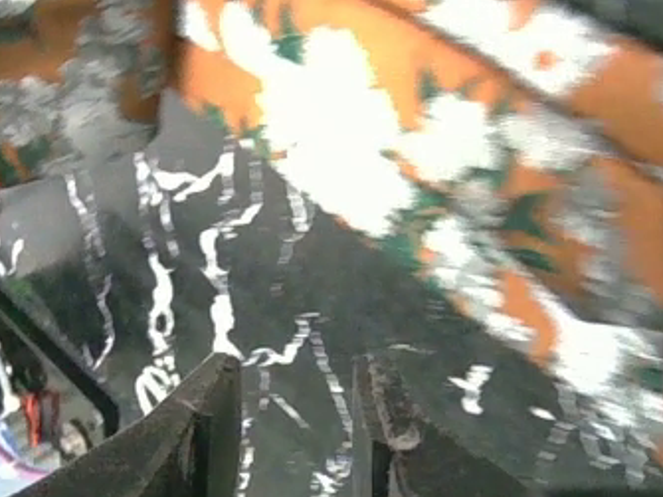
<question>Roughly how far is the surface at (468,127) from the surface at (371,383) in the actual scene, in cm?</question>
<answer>6.4 cm.</answer>
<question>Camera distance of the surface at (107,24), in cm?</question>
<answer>19.9 cm.</answer>
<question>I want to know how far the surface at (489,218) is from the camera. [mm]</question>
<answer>173 mm.</answer>
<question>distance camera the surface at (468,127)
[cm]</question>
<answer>16.8 cm.</answer>
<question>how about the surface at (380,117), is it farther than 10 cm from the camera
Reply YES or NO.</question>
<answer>YES.</answer>
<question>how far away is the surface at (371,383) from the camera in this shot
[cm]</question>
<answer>12.5 cm.</answer>
